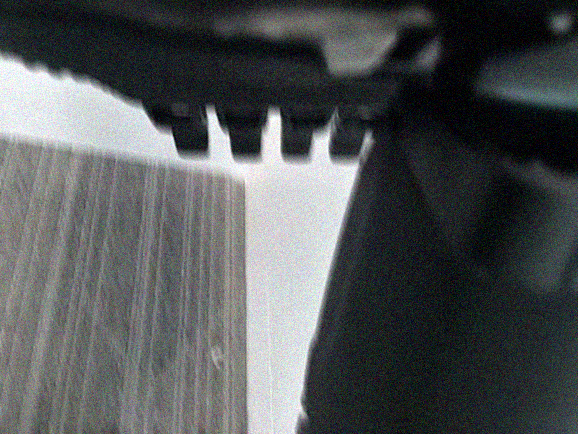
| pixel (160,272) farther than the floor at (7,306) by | 3.8 inches. |
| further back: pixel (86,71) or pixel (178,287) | Pixel (178,287). |
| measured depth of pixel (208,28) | 2.0 inches. |
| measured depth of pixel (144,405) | 22.5 inches. |
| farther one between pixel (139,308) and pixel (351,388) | Pixel (139,308). |
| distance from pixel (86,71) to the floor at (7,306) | 23.8 inches. |
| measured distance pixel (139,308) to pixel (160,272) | 2.4 inches. |
